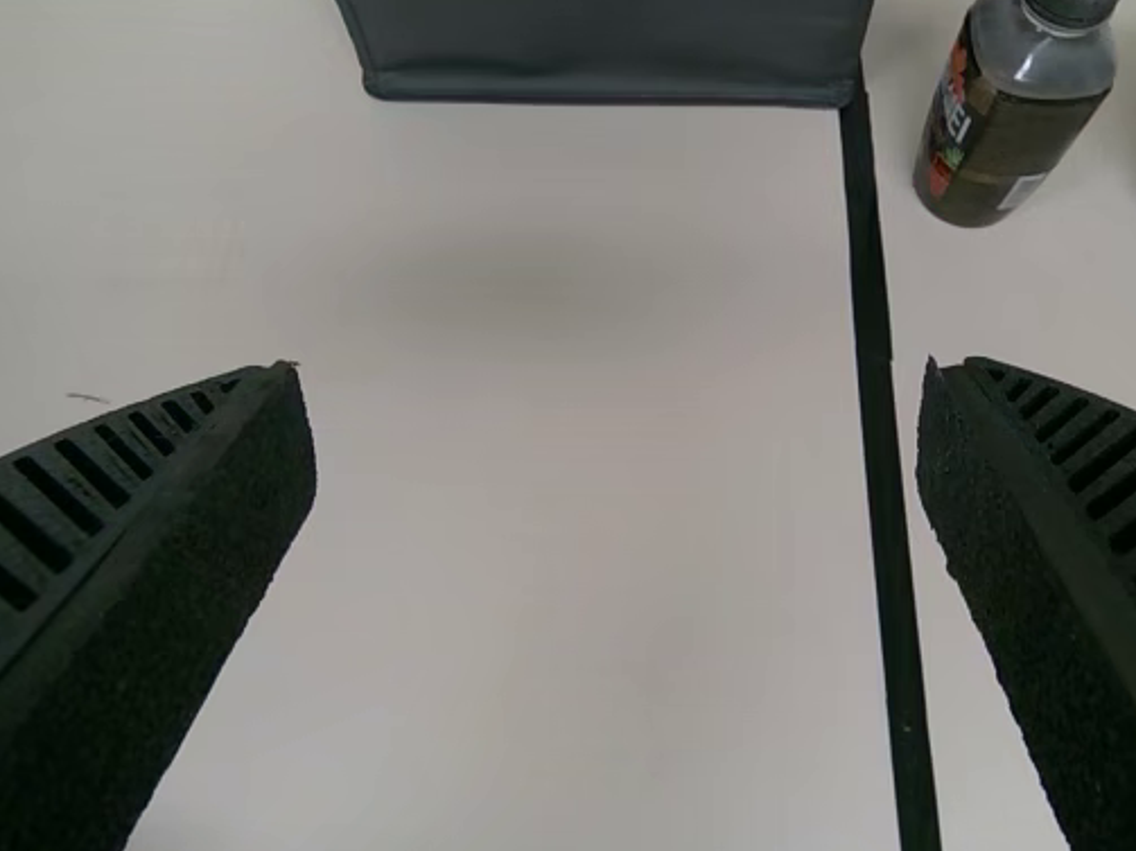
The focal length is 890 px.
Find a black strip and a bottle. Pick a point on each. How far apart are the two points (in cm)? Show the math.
Black strip: pixel (915, 793), depth ≈ 38.7 cm
Bottle: pixel (1026, 80), depth ≈ 40.1 cm
Difference in the image plane ≈ 32.2 cm
Depth difference = 40.1 − 38.7 = 1.4 cm
Total distance = √(difference in the image plane² + depth difference²) = √(32.2² + 1.4²) = 32.2 cm
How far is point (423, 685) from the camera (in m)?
0.401
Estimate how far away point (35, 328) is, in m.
0.472
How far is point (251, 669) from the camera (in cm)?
40.2
